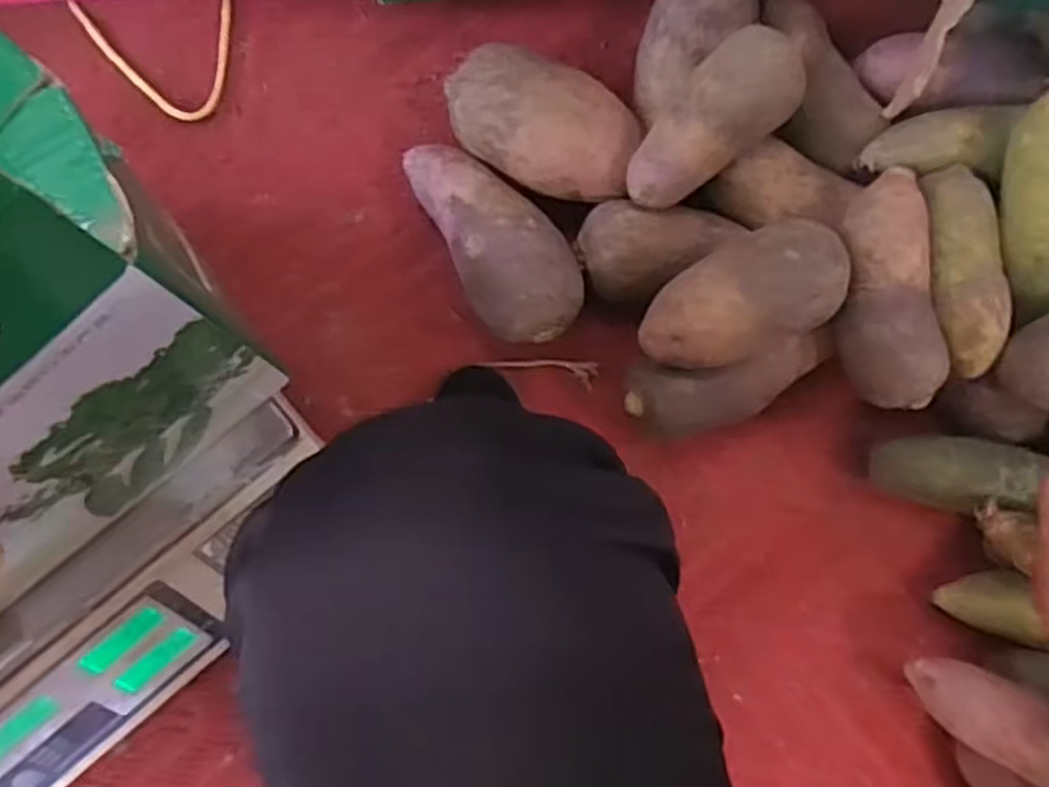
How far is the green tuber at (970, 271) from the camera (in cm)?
57.1
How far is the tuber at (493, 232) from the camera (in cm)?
60.6
